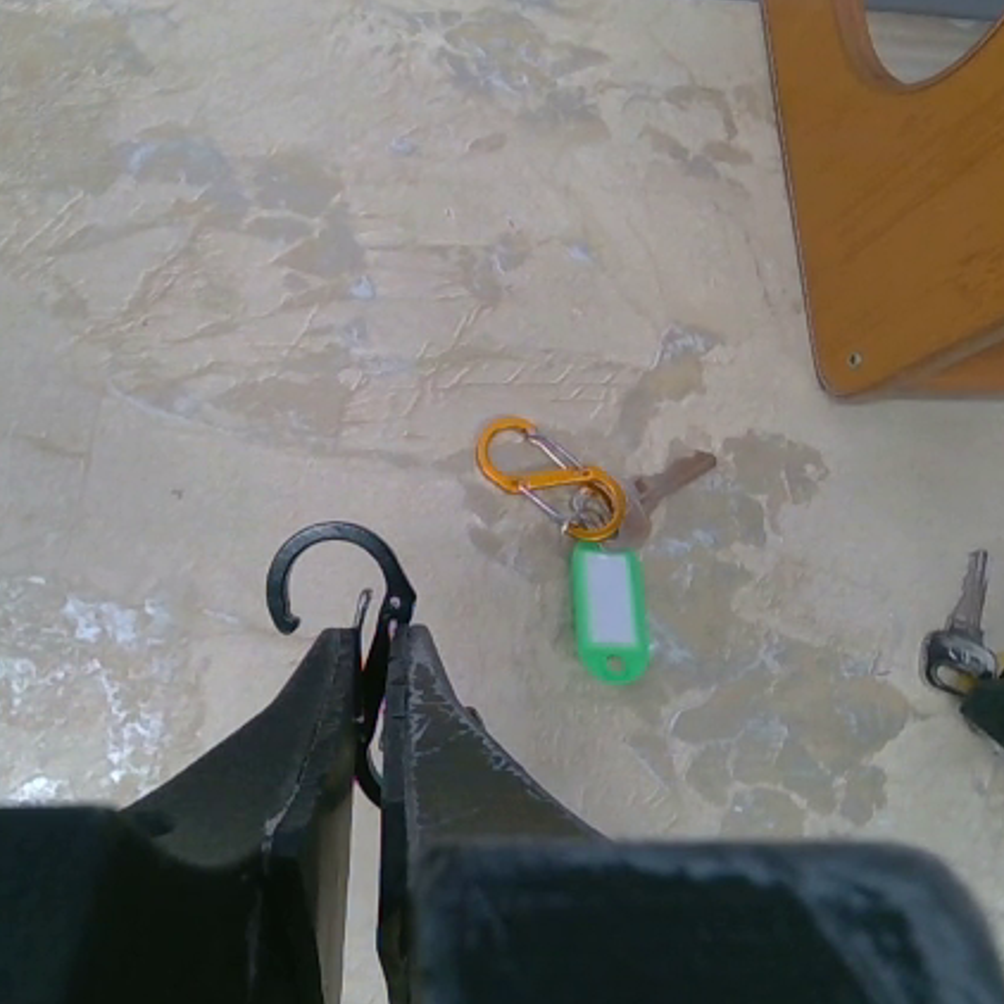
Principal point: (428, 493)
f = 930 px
<question>Estimate where the orange clip is relative to the camera in 3D, returning x, y, z in cm with axes x right, y down, z forward.</question>
<answer>(4.5, -0.6, 29.1)</answer>
<question>Give me the signed offset of the green-tagged key from the camera along each of the axes x right, y down, z forward, in cm.</question>
<answer>(5.4, 2.6, 28.6)</answer>
